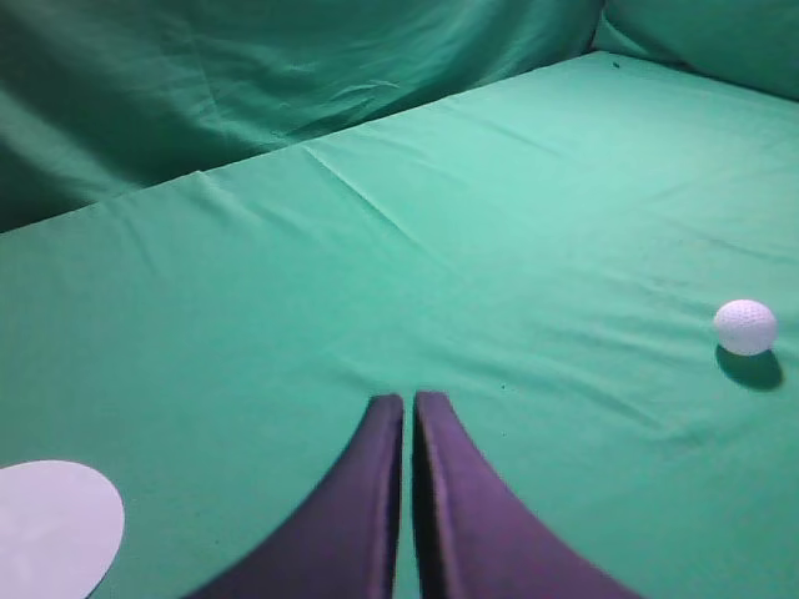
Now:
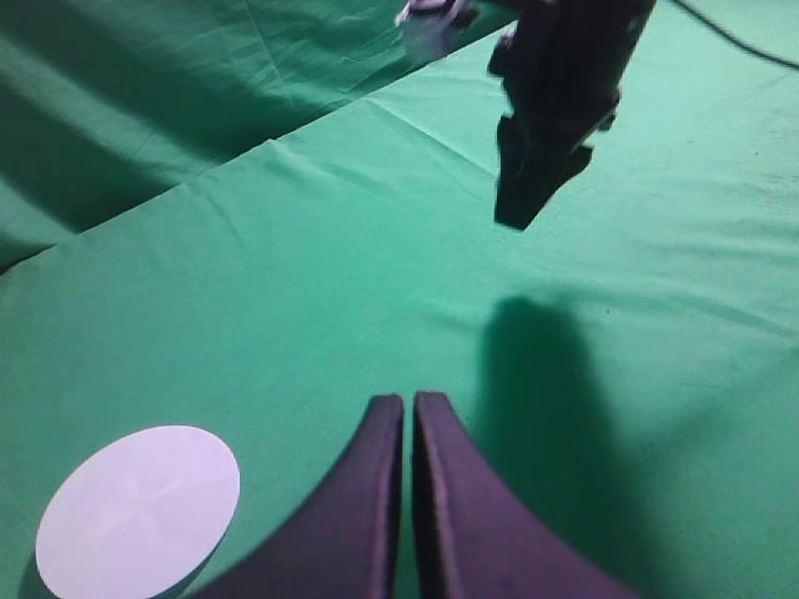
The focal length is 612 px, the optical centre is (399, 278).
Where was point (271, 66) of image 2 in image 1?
[210, 101]
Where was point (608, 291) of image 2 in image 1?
[506, 367]
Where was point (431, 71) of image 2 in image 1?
[367, 130]
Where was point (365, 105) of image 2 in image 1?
[299, 152]
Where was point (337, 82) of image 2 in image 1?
[274, 126]
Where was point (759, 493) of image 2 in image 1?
[617, 574]
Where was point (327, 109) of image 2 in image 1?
[261, 149]
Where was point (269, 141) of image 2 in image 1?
[196, 173]
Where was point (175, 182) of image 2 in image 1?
[92, 200]
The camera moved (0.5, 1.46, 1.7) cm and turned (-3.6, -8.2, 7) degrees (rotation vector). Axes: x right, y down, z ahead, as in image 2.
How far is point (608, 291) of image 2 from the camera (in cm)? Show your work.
Same point in image 1: (506, 367)
Lens distortion: small
Corrected for the turn = (506, 367) rotated by (3.6, 8.2, -7) degrees = (606, 311)
Parallax in y = 311 - 291 = 20 px
Pixels from centre = 311 - 278 = 33 px
Depth = (focal length * move down - pixels from centre * move ahead) / parallax = (612 * 1.46 - 33 * 1.7) / 20 = (893.52 - 56.1) / 20 = 837.42 / 20 = 41.9 cm
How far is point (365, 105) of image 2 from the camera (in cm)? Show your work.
Same point in image 1: (299, 152)
Lens distortion: small
Corrected for the turn = (299, 152) rotated by (3.6, 8.2, -7) degrees = (370, 121)
Parallax in y = 121 - 105 = 16 px
Pixels from centre = 121 - 278 = -157 px
Depth = (focal length * move down - pixels from centre * move ahead) / parallax = (612 * 1.46 - (-157) * 1.7) / 16 = (893.52 - (-266.9)) / 16 = 1160.42 / 16 = 72.5 cm
